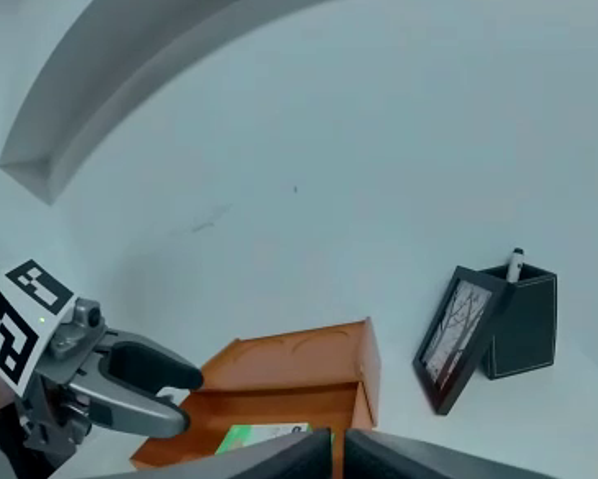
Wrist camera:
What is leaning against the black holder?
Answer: a picture frame
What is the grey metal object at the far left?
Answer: a robot gripper
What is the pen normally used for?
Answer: writing or drawing
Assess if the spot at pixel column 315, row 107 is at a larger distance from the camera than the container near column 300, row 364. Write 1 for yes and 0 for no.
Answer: 1
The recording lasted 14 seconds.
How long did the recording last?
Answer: 14 seconds
